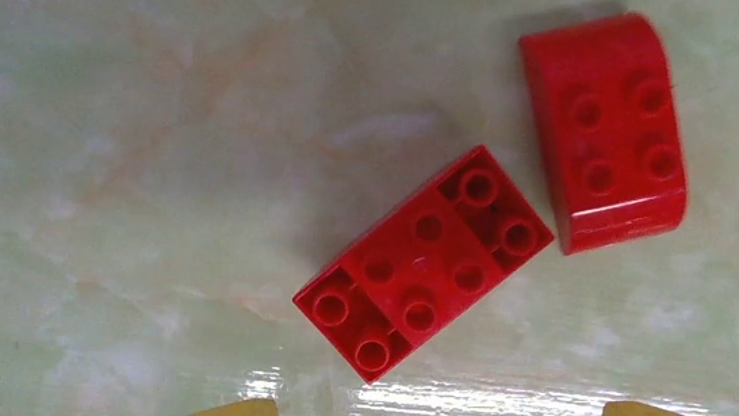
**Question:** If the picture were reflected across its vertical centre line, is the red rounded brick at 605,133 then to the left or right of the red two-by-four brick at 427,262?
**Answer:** left

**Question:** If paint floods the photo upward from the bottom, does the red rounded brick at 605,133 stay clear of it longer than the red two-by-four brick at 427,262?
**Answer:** yes

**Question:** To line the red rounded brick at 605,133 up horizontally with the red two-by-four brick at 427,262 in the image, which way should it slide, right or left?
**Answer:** left

